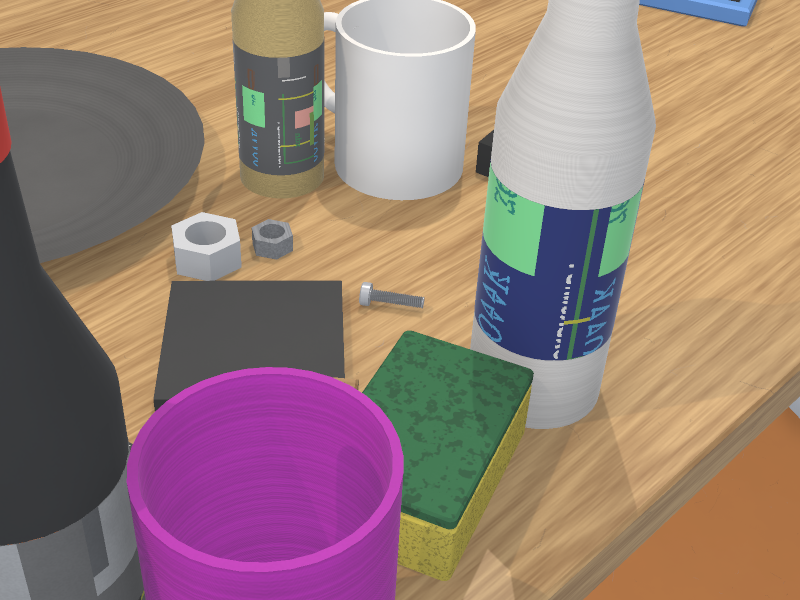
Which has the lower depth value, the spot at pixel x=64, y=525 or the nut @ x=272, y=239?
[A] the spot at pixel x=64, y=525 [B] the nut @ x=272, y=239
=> [A] the spot at pixel x=64, y=525
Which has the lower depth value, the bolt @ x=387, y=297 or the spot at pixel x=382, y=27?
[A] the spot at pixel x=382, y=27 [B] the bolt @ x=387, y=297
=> [B] the bolt @ x=387, y=297
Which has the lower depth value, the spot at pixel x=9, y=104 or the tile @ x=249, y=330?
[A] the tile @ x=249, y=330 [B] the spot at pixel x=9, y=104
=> [A] the tile @ x=249, y=330
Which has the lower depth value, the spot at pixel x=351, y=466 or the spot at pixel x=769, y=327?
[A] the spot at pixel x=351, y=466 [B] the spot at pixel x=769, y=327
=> [A] the spot at pixel x=351, y=466
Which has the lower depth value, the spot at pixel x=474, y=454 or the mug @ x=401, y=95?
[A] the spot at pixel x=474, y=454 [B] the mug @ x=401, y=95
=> [A] the spot at pixel x=474, y=454
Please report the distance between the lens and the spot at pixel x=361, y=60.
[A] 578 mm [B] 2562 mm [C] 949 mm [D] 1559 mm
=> [A] 578 mm
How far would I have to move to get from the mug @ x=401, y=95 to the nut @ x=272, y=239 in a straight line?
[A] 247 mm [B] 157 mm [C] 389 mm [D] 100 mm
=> [D] 100 mm
